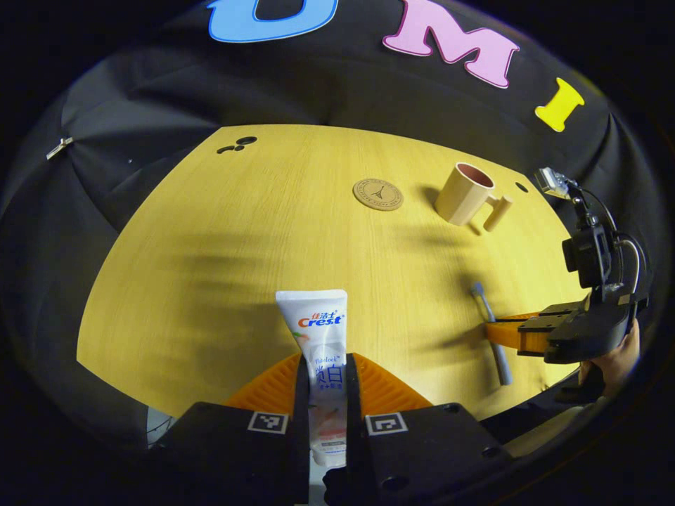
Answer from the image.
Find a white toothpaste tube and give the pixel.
(323, 330)

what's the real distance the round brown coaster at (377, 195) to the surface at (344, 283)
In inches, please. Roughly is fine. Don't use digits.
Eight inches.

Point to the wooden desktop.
(233, 245)

